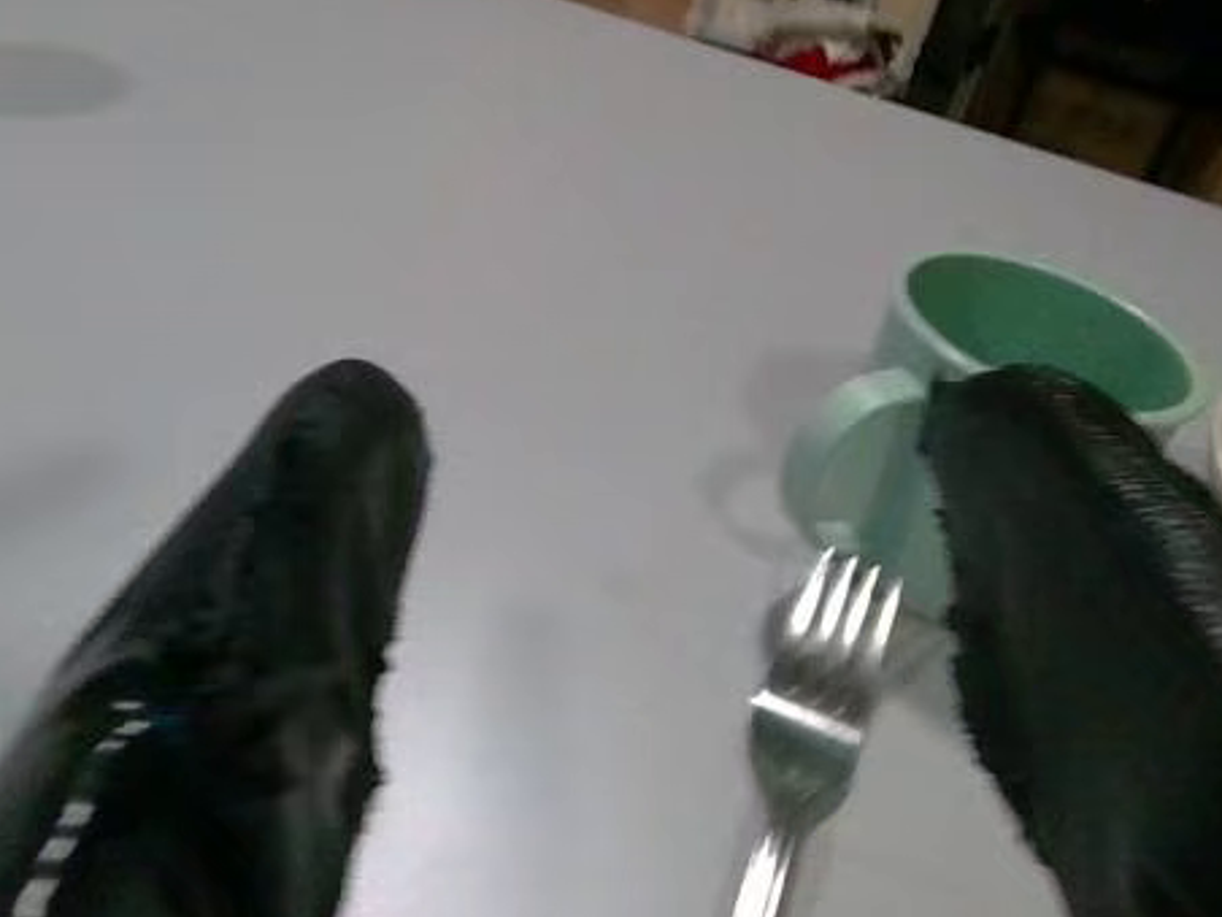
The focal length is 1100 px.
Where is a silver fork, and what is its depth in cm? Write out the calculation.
Location: (812, 710)
Endpoints: (753, 761), (846, 789)
Span in pixels = sqrt((846 - 753)^2 + (789 - 761)^2) = 97 px
Physical span: about 2.1 cm
Distance from the camera = focal length * physical span / span in pixels = 1100 * 2.1 / 97 = 23.8 cm
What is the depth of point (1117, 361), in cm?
29.2
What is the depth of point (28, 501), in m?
0.264
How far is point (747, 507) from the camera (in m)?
0.317
